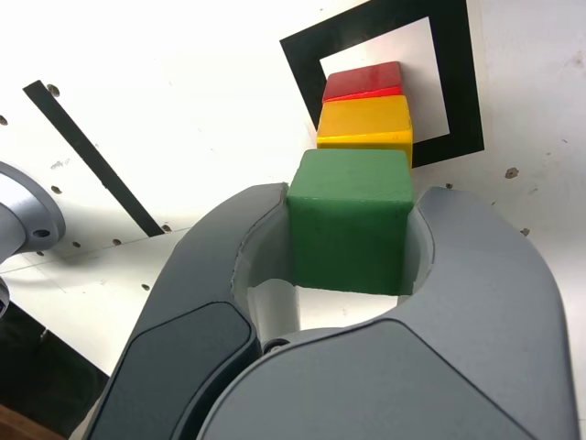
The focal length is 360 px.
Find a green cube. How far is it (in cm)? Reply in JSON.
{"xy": [351, 196], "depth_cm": 10.5}
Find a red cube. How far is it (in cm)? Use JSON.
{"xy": [373, 82], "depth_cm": 18.6}
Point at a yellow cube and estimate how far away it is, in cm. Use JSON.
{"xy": [369, 123], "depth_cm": 15.7}
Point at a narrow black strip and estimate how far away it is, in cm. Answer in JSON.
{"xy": [37, 92], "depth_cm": 25.8}
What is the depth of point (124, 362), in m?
0.066
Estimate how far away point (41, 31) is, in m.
0.229
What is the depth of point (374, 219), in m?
0.105
